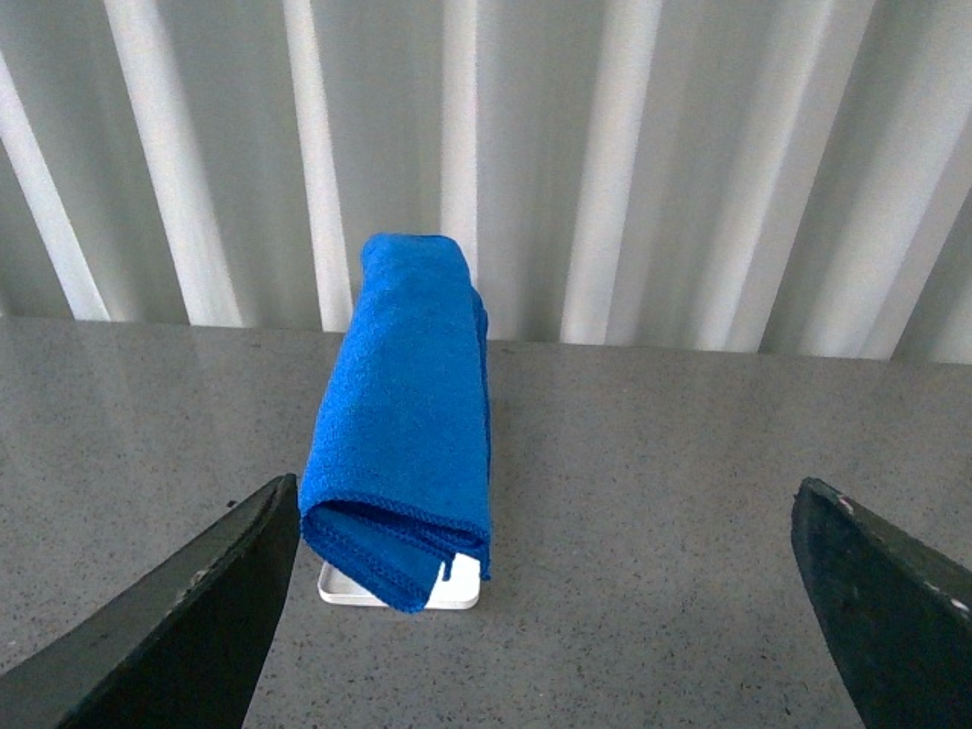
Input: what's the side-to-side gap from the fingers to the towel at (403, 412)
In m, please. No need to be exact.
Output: 0.05 meters left
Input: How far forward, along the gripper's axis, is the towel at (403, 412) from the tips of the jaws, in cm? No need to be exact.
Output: ~19 centimeters
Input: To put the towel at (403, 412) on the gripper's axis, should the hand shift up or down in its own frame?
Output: down
